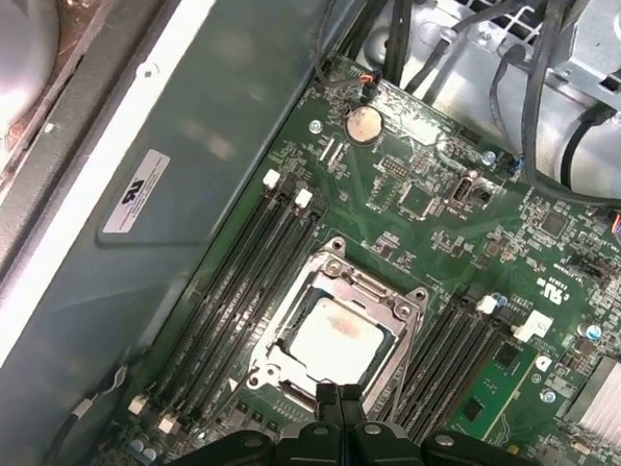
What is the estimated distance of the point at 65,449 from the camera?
0.20 metres

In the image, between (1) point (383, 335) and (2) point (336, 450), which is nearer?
(2) point (336, 450)

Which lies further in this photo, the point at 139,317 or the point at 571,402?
the point at 571,402

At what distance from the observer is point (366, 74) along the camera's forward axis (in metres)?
0.22

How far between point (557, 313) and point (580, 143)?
4.02 inches

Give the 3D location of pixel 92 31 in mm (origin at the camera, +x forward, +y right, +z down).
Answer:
(266, -140, -129)

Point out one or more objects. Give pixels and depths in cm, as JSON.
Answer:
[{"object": "cpu", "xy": [336, 338], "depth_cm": 23.0}]

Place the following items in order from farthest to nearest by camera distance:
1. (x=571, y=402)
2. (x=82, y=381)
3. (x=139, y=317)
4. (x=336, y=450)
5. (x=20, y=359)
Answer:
(x=571, y=402) → (x=139, y=317) → (x=82, y=381) → (x=20, y=359) → (x=336, y=450)

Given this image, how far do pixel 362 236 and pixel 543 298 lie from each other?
0.11m

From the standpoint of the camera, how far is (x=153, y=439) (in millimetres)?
242

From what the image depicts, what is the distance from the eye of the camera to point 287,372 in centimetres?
23.6

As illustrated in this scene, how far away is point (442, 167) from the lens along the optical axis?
23.7cm

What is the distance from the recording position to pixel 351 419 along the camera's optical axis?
124mm

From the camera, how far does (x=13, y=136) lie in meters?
0.27

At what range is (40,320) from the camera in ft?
0.40

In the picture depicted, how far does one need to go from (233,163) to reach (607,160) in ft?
0.72

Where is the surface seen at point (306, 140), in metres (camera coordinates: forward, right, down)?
(0.241, -0.002, -0.054)

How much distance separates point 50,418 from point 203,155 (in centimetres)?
13.2
